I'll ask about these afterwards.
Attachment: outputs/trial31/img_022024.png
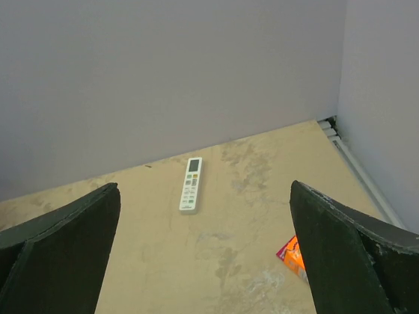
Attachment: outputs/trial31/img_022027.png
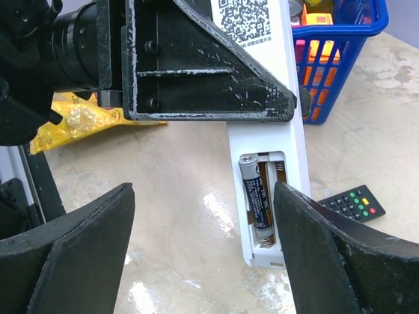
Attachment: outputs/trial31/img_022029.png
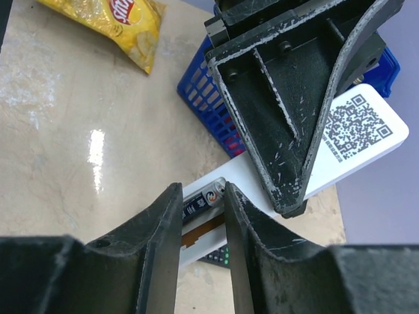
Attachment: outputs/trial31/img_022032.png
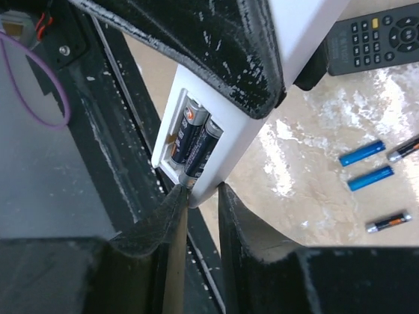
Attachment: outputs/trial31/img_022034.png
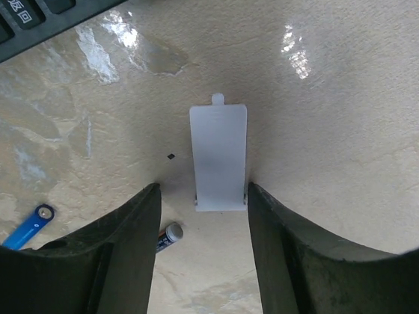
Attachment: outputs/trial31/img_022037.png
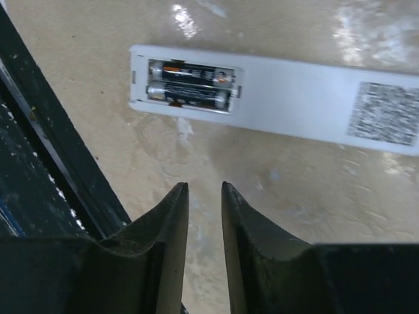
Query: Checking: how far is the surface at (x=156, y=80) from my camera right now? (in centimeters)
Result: 15.4 cm
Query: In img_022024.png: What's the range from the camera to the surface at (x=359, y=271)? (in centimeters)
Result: 8.2 cm
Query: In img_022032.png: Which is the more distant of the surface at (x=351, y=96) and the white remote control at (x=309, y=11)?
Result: The surface at (x=351, y=96)
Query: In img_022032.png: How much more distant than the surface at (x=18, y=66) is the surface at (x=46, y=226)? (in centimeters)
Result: 7.4 cm
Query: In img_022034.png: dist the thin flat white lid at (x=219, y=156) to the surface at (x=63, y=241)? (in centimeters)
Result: 7.9 cm
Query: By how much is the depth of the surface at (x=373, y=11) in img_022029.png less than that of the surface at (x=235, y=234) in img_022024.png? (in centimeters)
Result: 42.8 cm
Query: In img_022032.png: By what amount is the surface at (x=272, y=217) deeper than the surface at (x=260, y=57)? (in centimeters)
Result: 27.9 cm
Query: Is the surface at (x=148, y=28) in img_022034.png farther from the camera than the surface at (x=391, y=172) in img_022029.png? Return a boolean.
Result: False
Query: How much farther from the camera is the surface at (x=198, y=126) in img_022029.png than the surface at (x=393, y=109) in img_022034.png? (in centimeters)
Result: 42.8 cm
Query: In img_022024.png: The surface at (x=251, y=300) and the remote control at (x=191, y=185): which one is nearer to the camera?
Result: The surface at (x=251, y=300)
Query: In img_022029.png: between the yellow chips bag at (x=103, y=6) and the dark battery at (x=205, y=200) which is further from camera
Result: The yellow chips bag
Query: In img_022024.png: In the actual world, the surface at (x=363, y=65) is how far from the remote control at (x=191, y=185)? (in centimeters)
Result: 41.8 cm
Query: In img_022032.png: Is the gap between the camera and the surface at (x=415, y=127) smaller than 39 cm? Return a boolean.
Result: True
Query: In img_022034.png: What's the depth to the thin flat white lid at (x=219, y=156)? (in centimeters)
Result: 13.8 cm
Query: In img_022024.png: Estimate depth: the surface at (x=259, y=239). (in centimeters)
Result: 54.7 cm
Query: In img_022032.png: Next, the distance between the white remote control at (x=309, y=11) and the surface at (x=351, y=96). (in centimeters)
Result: 24.9 cm
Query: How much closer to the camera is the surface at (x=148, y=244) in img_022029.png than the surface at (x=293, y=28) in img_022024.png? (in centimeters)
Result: 50.1 cm
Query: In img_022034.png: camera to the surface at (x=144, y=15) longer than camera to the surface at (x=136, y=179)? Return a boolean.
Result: False
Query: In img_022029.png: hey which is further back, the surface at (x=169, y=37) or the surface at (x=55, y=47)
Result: The surface at (x=169, y=37)
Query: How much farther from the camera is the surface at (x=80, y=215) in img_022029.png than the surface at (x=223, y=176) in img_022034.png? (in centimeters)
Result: 25.3 cm
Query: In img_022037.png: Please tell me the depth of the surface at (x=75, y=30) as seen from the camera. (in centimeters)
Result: 17.7 cm
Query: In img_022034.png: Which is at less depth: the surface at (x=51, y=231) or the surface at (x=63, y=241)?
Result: The surface at (x=63, y=241)
